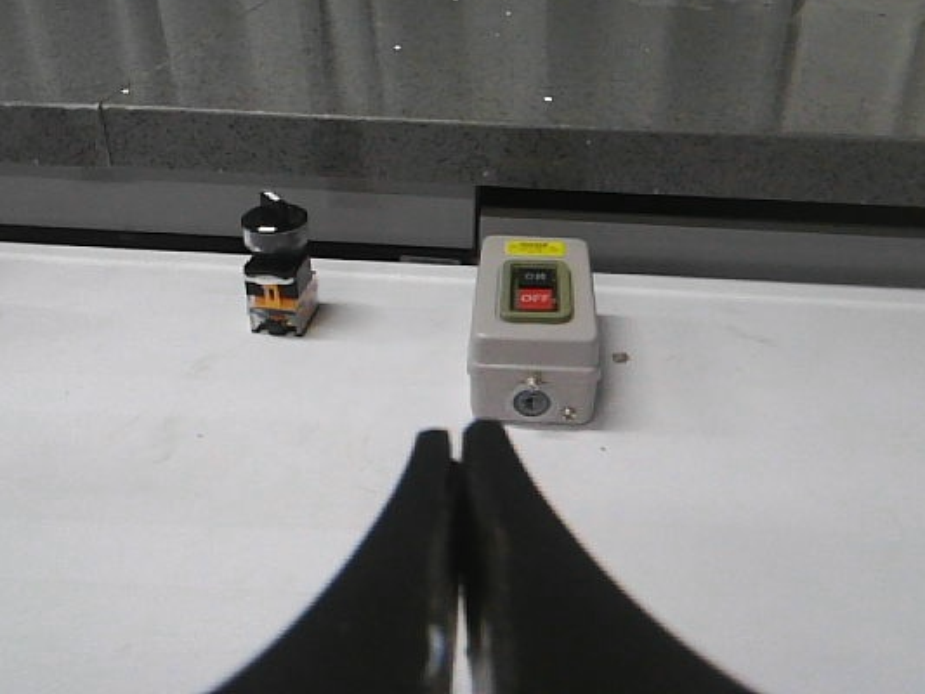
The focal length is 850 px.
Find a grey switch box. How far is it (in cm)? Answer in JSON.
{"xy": [533, 363], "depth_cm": 38.1}
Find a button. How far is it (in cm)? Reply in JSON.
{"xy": [537, 299], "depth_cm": 39.8}
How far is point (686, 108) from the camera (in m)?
0.515
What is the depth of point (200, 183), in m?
0.534
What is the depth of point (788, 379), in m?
0.435
